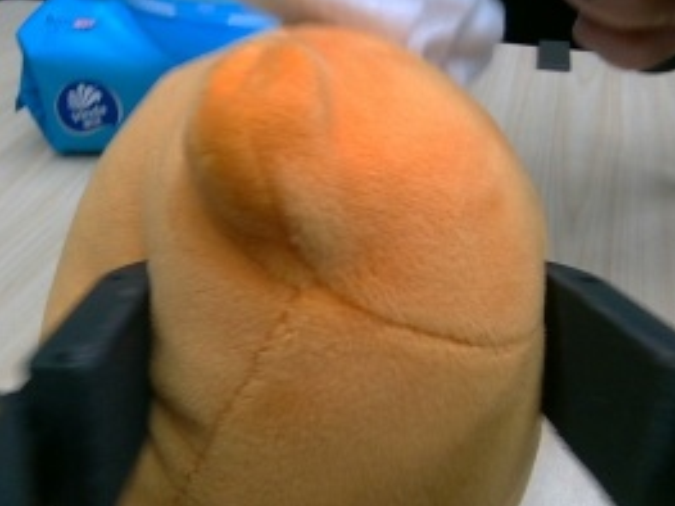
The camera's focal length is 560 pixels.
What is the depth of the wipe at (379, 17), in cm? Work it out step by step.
Real size ≈ 5.2 cm
Opposite edges: (274, 14), (505, 21)
Size in pixels = √((505 - 274)² + (21 - 14)²) = 231 px
Depth = focal length · real size / size in pixels = 560 · 5.2 / 231 = 12.6 cm
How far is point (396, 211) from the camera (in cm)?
6.8
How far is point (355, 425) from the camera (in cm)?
6.8
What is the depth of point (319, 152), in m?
0.068
